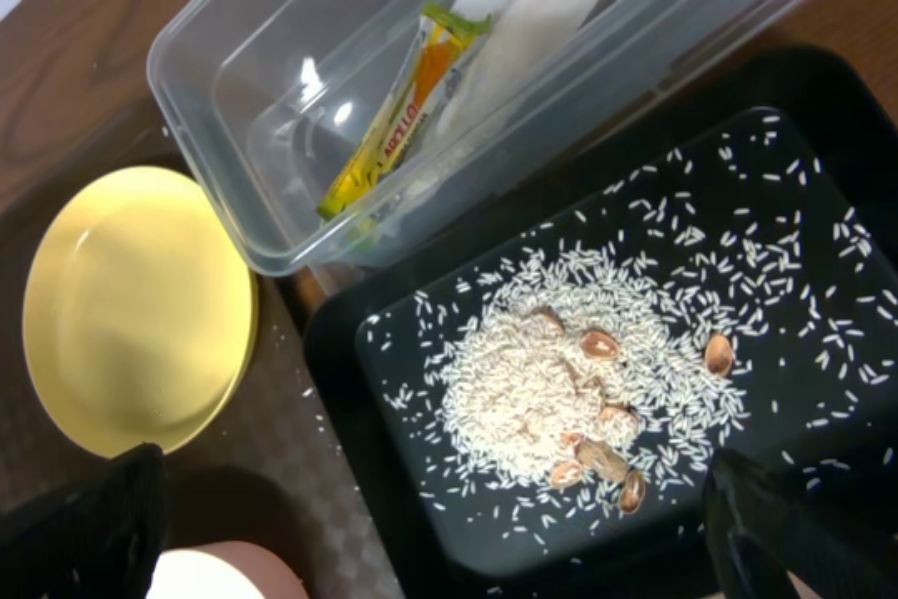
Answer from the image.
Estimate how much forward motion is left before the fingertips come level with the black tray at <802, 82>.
approx. 7.4 inches

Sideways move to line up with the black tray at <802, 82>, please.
right by 6.6 inches

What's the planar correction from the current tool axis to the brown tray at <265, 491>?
left by 3.9 inches; down by 6.6 inches

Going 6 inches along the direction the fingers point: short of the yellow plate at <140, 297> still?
yes

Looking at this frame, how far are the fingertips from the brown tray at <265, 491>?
approx. 10.2 inches

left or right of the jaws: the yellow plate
left

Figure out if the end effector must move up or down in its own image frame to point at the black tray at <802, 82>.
up

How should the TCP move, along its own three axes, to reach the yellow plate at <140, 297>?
left by 7.6 inches; down by 3.0 inches; forward by 9.9 inches

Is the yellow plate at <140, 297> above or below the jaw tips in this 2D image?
above

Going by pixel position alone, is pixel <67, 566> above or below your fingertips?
below

